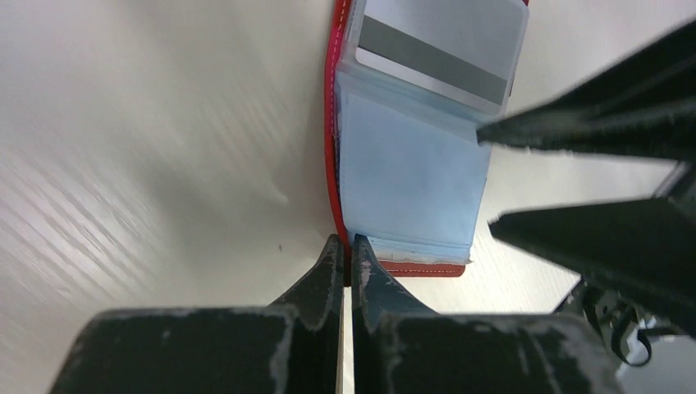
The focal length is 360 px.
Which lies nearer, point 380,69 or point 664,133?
point 664,133

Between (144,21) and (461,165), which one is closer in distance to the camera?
(144,21)

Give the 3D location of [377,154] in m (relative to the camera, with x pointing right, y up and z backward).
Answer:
(0.010, 0.019, -0.152)

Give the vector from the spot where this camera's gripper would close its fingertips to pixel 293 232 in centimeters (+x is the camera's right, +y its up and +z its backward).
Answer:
(-2.4, 0.4, -0.1)

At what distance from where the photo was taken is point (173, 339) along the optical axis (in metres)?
0.03

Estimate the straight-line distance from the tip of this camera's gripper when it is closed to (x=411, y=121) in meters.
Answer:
0.06

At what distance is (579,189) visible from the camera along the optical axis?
0.800 ft

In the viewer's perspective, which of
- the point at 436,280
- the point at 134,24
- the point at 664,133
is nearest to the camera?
the point at 664,133

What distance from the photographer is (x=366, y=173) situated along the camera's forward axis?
5.93 inches

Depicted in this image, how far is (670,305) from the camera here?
10.4cm

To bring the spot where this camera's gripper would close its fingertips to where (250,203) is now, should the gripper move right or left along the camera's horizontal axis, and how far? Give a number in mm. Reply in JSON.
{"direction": "left", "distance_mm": 39}

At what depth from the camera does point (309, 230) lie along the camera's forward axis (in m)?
0.15

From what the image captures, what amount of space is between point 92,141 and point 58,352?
72 mm

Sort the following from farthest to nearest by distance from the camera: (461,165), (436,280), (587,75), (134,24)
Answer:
(587,75), (436,280), (461,165), (134,24)

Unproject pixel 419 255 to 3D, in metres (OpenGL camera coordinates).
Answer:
(0.032, -0.028, -0.170)

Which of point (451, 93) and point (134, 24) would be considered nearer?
point (134, 24)

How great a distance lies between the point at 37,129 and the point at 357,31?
0.11 meters

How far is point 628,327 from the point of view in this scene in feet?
0.94

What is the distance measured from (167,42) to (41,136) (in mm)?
48

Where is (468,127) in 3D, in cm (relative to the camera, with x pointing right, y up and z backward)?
(5.5, 3.4, -17.0)

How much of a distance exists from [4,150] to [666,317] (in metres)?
0.20

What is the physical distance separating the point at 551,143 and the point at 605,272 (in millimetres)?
46

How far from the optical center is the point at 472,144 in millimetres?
173

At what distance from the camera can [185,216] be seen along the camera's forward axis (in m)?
0.13

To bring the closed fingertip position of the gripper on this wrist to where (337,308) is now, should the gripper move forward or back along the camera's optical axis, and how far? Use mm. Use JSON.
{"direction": "back", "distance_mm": 73}

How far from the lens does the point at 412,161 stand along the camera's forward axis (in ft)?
0.52

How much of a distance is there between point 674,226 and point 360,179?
0.366 ft
